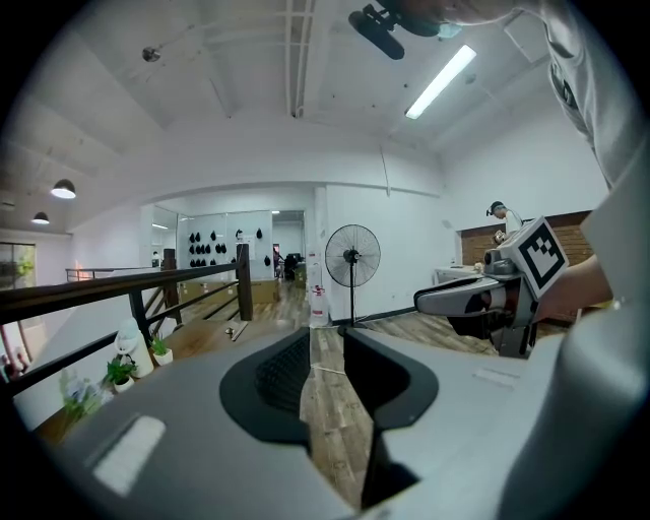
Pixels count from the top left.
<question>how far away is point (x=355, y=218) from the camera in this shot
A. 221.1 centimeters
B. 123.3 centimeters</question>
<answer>A</answer>
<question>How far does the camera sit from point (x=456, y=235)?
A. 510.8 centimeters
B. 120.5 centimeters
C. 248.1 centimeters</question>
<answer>C</answer>
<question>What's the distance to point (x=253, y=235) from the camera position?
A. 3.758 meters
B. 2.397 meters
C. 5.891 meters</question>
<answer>A</answer>
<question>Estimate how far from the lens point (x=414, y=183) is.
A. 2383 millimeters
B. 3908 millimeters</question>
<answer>A</answer>
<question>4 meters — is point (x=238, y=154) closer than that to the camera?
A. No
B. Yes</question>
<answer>B</answer>
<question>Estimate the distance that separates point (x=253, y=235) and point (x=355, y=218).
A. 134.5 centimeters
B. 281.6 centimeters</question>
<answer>B</answer>
